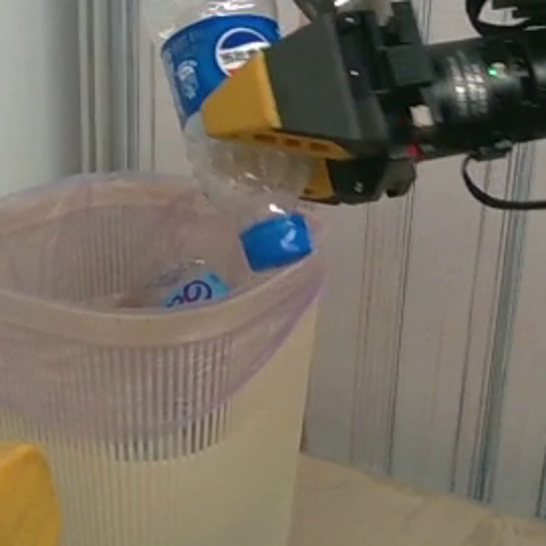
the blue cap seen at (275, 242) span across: 2 cm
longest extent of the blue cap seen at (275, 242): 3 cm
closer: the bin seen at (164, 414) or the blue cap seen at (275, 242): the blue cap
